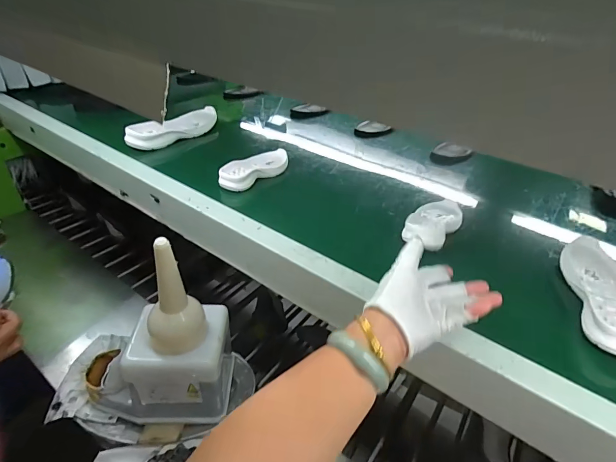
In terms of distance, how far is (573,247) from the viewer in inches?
22.13

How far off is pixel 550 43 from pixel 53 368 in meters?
1.77

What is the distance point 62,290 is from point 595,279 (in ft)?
5.01

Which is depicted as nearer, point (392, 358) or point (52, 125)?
point (392, 358)

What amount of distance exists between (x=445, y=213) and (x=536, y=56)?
0.44 metres

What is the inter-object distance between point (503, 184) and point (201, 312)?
75.0cm

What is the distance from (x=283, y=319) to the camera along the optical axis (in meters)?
0.87

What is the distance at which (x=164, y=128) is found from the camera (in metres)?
0.88

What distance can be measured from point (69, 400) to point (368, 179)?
700 millimetres

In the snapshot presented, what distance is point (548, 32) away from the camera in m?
0.75

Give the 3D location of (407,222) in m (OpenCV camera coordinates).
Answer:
(0.155, -0.014, 0.562)

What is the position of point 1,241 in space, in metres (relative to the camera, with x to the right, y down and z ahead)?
(-0.990, 0.034, 1.171)

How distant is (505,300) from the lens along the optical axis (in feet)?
1.82

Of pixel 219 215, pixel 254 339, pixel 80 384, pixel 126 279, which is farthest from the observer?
pixel 126 279

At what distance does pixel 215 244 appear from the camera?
62.1cm

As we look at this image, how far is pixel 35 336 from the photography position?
1275mm

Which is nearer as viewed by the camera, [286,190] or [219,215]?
[219,215]

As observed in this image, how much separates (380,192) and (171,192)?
396 millimetres

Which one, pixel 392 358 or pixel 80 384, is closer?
pixel 392 358

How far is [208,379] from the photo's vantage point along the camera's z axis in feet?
1.91

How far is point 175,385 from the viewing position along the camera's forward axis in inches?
23.25

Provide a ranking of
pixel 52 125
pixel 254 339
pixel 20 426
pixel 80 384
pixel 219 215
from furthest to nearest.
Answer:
pixel 20 426 → pixel 52 125 → pixel 254 339 → pixel 80 384 → pixel 219 215

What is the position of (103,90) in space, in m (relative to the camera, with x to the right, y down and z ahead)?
(-0.267, -0.184, 0.473)
